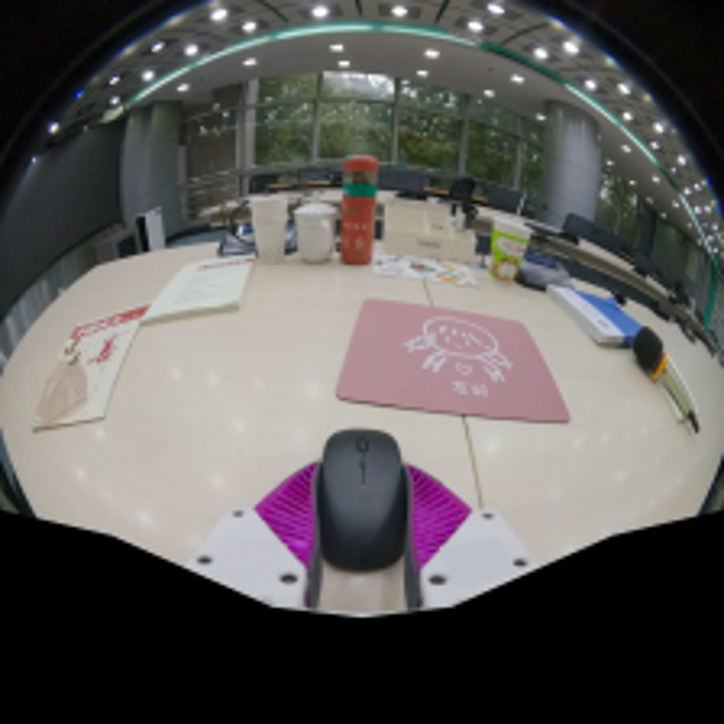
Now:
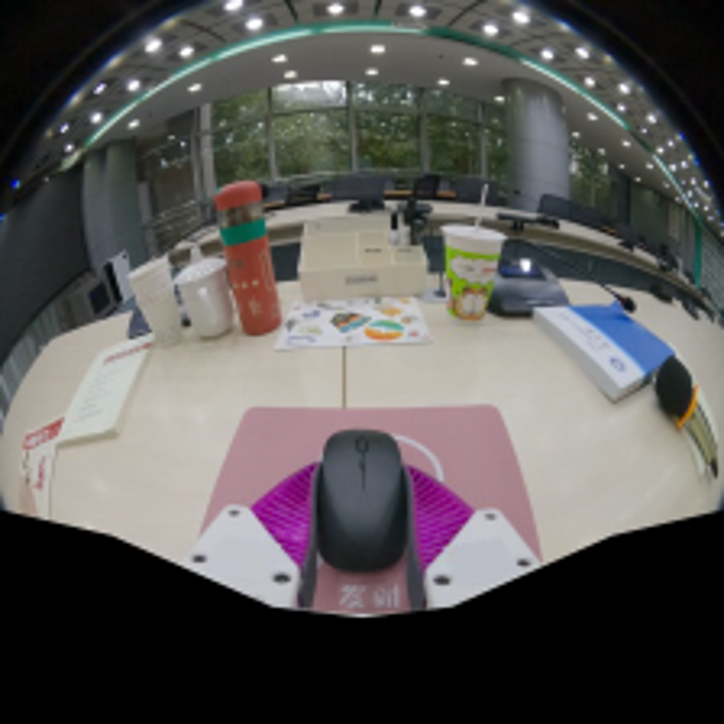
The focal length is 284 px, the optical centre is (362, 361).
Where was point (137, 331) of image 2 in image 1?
[231, 251]
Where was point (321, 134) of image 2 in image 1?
[361, 123]
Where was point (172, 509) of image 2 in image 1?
[315, 346]
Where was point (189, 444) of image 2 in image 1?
[321, 313]
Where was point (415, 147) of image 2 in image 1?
[452, 149]
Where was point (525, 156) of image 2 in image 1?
[556, 175]
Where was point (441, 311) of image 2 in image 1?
[484, 274]
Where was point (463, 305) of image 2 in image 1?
[501, 270]
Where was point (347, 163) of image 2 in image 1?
[385, 155]
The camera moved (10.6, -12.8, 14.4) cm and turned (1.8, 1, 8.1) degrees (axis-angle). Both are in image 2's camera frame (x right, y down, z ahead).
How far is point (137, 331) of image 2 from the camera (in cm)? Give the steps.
Match in image 1: (231, 251)
Lens distortion: too large to triangulate
Depth by eye ≈ 42.5 cm
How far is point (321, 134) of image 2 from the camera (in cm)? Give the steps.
Match in image 1: (361, 123)
Lens distortion: too large to triangulate
Depth by eye ≈ 353.0 cm
